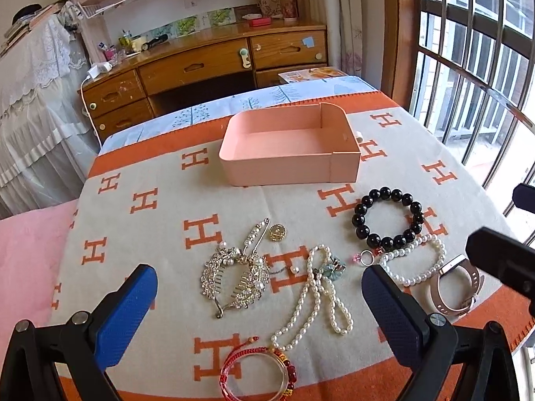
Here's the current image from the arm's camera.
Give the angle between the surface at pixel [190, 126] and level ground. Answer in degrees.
about 0°
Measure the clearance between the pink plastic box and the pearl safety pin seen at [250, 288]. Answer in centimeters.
about 7.2 cm
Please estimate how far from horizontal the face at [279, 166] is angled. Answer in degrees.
about 90°
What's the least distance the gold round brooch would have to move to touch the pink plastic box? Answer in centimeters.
about 6.5 cm
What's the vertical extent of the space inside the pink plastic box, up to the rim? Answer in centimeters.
about 4.5 cm
